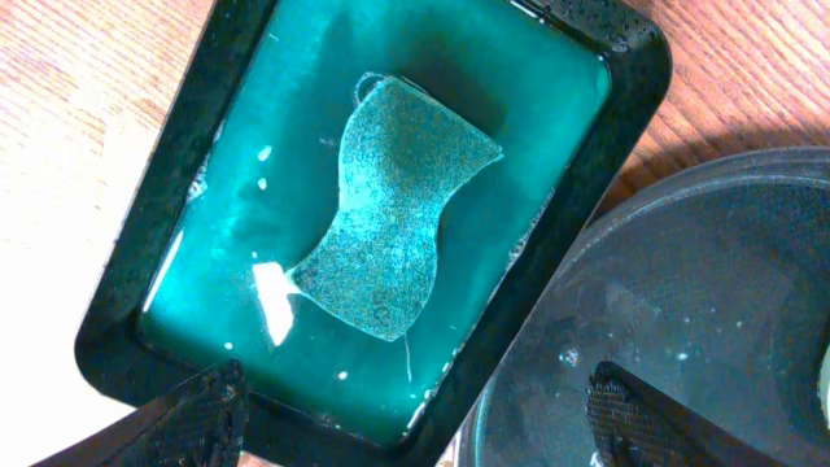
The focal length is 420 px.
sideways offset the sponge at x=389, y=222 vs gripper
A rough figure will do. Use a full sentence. Taken left-right from the claw, the sponge at x=389, y=222 is located 15 mm left.
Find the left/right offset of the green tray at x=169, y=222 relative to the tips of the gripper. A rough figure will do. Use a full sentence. The horizontal offset in the image from the tool tip to the green tray at x=169, y=222 is 127 mm left.
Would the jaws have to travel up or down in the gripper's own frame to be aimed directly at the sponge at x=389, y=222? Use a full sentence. In the gripper's own frame, the vertical direction toward the sponge at x=389, y=222 is down.
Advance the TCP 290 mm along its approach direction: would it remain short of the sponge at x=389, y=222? No
